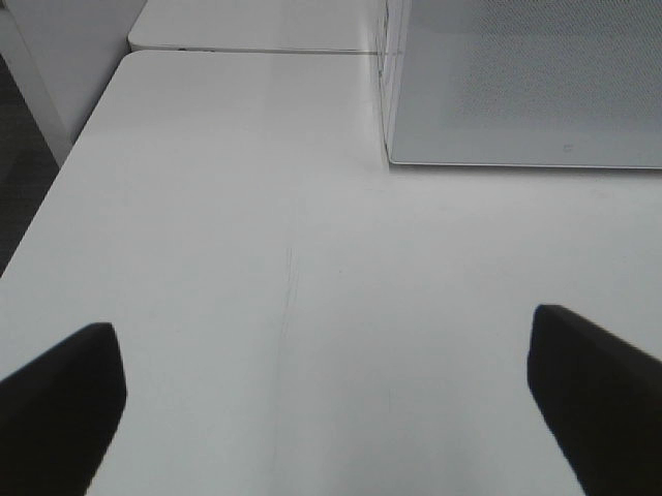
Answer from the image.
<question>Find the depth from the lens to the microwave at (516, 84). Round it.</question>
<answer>18 inches.</answer>
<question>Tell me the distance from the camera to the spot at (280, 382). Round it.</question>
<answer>15 inches.</answer>
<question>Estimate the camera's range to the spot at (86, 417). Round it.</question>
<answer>4 inches.</answer>
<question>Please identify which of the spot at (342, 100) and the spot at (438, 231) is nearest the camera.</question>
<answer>The spot at (438, 231).</answer>
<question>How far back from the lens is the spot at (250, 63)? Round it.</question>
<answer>28 inches.</answer>
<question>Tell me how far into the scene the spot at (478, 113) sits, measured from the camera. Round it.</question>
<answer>19 inches.</answer>
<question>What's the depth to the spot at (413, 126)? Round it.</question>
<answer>19 inches.</answer>
